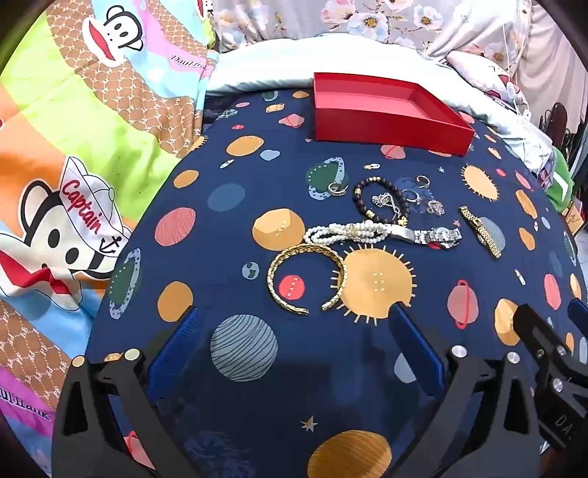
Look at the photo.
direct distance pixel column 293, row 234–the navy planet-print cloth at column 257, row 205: 0.05 m
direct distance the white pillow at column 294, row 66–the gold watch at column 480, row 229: 0.56 m
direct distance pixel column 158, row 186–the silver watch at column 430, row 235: 0.38 m
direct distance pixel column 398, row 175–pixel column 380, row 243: 0.11 m
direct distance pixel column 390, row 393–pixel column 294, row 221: 0.16 m
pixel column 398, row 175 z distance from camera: 0.24 m
